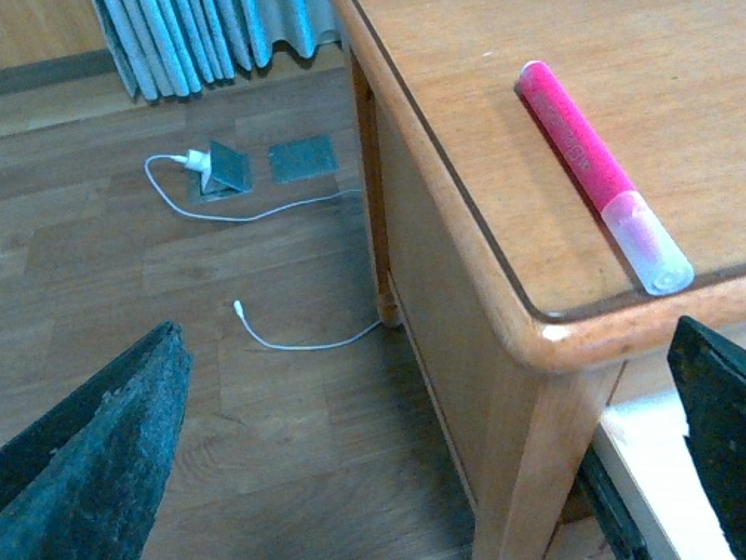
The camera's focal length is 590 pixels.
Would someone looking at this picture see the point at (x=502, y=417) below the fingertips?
Yes.
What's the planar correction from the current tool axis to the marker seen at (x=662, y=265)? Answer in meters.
Move 0.089 meters right and 0.037 meters down.
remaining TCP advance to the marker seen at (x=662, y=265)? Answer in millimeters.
Something like 83 millimeters.
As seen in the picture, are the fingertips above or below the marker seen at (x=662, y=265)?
In the picture, the fingertips are below the marker seen at (x=662, y=265).
